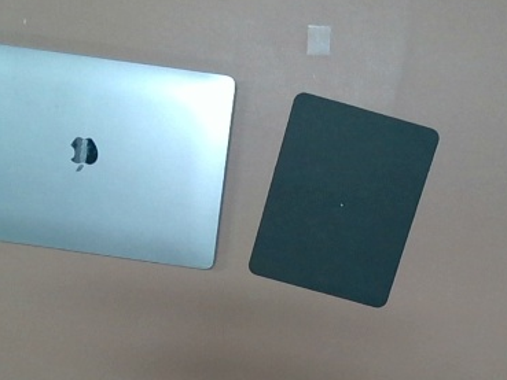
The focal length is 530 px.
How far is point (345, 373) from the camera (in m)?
0.624
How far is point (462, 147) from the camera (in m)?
0.579
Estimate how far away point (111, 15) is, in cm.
56.4
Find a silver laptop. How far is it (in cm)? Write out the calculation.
Position in the image: (80, 152)
Opposite edges: (70, 250), (97, 57)
Span in pixels = sqrt((97 - 70)**2 + (250 - 57)**2) = 195 px
True span ~ 21.2 cm
Depth = focal length * true span / span in pixels = 530 * 21.2 / 195 = 57.6 cm
